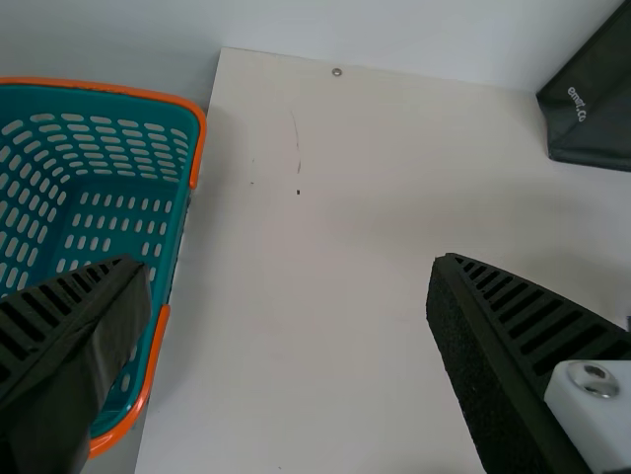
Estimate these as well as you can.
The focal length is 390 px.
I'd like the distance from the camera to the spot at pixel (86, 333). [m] Maybe 0.079 m.
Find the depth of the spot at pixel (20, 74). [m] Close to 0.611 m.
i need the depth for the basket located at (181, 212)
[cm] It's roughly 38.2 cm from the lens.
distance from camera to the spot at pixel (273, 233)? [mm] The spot at pixel (273, 233) sits about 452 mm away.
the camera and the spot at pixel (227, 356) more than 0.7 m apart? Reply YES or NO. NO.
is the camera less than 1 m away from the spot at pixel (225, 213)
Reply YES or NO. YES.
